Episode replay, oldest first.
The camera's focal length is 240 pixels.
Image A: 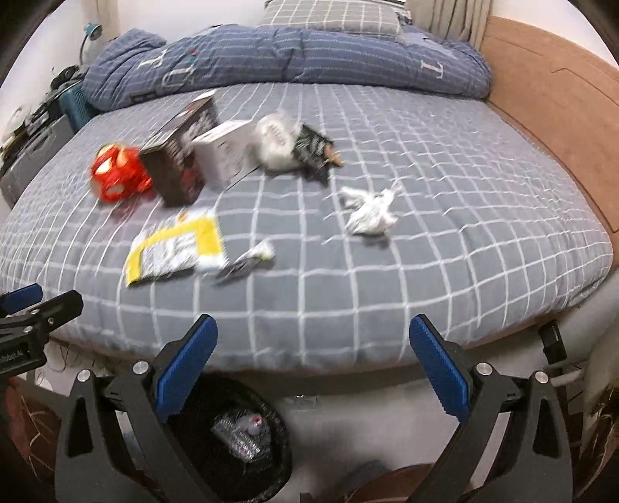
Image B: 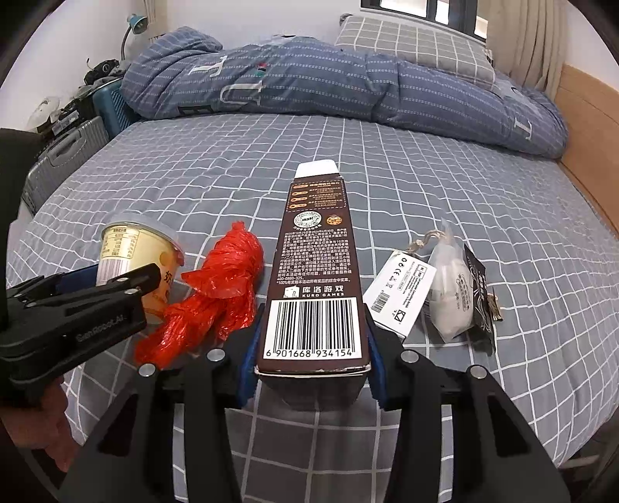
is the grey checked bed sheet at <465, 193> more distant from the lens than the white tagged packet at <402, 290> Yes
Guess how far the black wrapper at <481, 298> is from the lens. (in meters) About 0.199 m.
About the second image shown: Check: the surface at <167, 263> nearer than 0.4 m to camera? Yes
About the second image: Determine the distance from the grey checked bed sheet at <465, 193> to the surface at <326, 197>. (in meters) I get 0.364 m.
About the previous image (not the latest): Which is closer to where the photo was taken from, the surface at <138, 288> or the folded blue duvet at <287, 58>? The closer one is the surface at <138, 288>.
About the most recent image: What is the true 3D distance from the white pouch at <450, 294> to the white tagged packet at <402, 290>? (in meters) Estimated: 0.056 m.
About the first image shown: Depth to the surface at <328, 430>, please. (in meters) The surface at <328, 430> sits about 0.469 m away.
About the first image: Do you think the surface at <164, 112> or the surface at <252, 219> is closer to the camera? The surface at <252, 219> is closest.
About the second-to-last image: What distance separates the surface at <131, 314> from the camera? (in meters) Maybe 0.179 m.
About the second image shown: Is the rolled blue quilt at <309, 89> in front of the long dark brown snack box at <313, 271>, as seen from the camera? No
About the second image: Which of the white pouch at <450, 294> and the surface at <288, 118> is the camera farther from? That's the surface at <288, 118>.
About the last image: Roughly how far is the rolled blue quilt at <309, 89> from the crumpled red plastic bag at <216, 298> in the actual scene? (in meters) I get 0.629 m.
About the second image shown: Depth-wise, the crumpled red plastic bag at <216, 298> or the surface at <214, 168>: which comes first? The closer one is the crumpled red plastic bag at <216, 298>.
